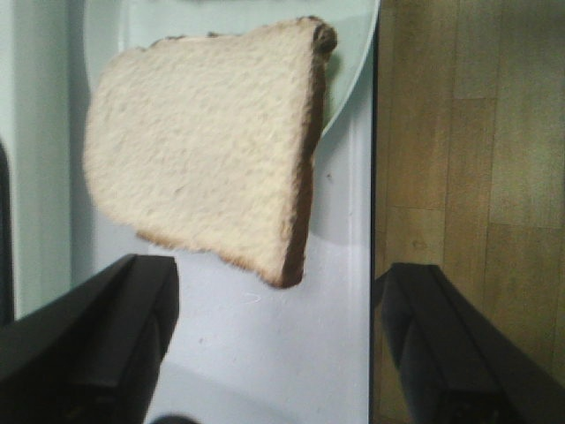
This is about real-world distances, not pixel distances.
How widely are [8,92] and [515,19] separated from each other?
88.6 centimetres

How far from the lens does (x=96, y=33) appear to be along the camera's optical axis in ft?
0.881

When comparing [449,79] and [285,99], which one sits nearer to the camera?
[285,99]

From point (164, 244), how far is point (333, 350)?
0.099 m

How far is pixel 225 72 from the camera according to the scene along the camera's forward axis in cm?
19.1

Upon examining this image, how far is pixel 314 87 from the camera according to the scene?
0.555 ft

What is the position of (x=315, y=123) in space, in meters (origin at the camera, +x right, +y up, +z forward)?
(0.013, 0.027, 0.170)

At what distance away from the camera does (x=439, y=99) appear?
90.8 centimetres

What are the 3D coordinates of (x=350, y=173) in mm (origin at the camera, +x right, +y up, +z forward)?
(32, 9, 207)

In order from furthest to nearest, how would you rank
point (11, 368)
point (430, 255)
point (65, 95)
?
point (430, 255), point (65, 95), point (11, 368)

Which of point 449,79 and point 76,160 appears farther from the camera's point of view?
point 449,79

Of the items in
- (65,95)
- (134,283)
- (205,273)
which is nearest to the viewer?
(134,283)

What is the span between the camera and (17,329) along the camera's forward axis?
0.074m

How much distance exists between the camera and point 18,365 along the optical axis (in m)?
0.064

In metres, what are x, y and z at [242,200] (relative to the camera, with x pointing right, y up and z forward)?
(-0.017, -0.003, 0.183)

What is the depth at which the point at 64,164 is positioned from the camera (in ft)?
0.913

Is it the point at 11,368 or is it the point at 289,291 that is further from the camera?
the point at 289,291

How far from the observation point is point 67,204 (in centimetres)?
28.3

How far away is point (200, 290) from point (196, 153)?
99 mm

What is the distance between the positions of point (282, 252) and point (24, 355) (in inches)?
4.42

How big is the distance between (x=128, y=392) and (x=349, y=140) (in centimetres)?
15.4

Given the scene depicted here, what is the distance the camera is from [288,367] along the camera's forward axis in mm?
231

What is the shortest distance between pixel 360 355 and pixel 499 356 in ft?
0.469
